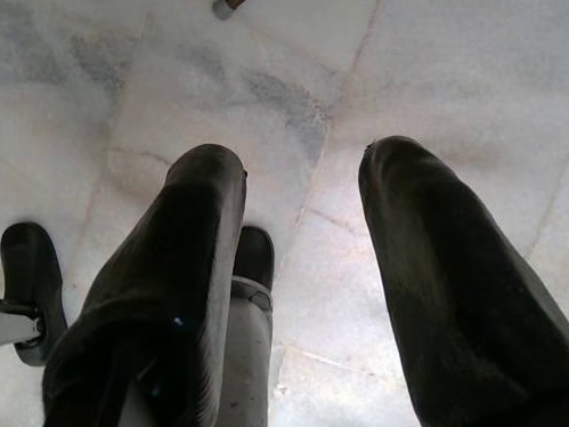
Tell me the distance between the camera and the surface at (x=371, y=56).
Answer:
Approx. 24.4 inches
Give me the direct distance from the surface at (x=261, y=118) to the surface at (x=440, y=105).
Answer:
Approx. 9.8 inches
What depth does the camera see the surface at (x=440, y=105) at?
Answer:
Approx. 24.7 inches
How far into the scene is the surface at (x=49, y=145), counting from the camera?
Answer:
Approx. 24.6 inches
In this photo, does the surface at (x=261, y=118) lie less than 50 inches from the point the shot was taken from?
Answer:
Yes
